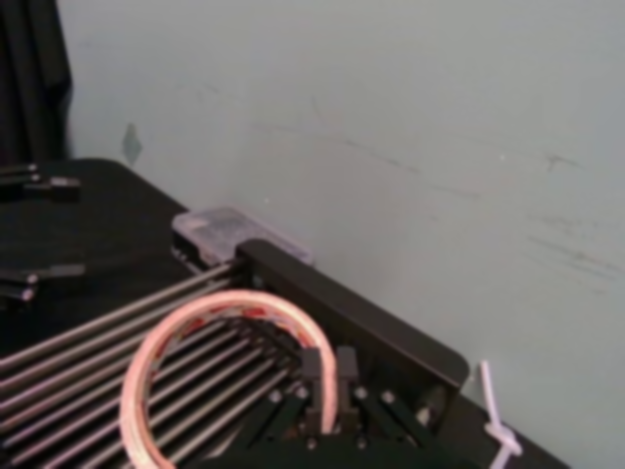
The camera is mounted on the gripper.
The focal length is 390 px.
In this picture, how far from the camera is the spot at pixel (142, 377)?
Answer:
167 millimeters
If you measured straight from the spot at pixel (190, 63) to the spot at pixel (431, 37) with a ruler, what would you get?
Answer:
339 millimeters
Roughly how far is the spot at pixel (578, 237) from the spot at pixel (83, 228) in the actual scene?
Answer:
536 millimeters
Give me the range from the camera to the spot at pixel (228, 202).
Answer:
531 millimeters
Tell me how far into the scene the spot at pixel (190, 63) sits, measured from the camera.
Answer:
509 millimeters
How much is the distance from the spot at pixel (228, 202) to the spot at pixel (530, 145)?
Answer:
377 millimeters
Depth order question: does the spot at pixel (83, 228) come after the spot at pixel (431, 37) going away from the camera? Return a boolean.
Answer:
true
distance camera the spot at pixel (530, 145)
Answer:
273 millimeters
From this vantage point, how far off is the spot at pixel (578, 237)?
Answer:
269 millimeters
